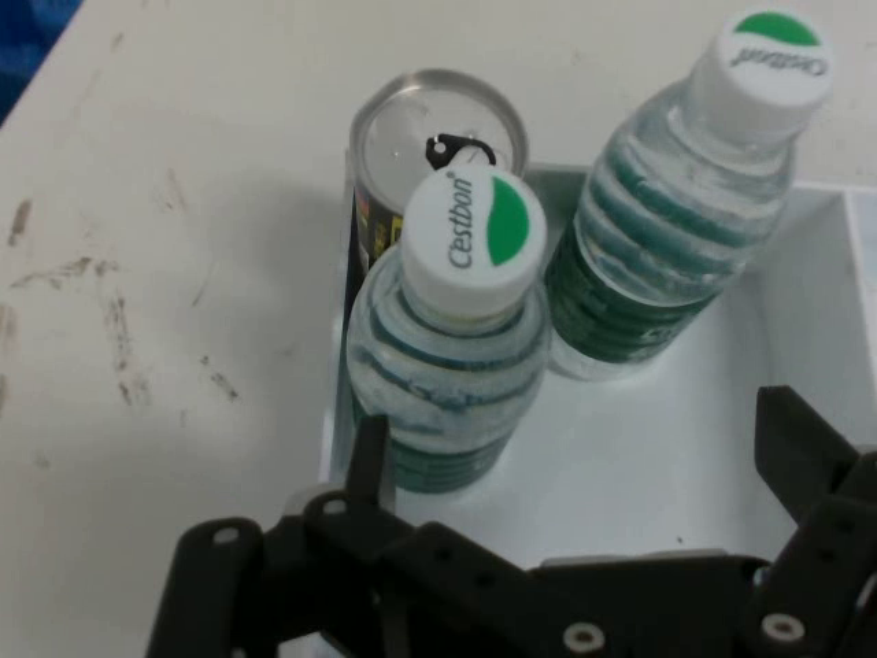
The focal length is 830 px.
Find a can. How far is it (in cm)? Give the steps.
Pixel: (436, 117)
Opposite edges: (354, 191), (505, 97)
Apparent span = √((505 − 354)² + (191 − 97)²) = 178 px
Real span ≈ 5.4 cm
Depth = focal length × real span ÷ apparent span = 830 × 5.4 ÷ 178 = 25.2 cm
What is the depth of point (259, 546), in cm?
12.7
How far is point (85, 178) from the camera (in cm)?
39.2
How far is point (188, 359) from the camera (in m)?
0.361
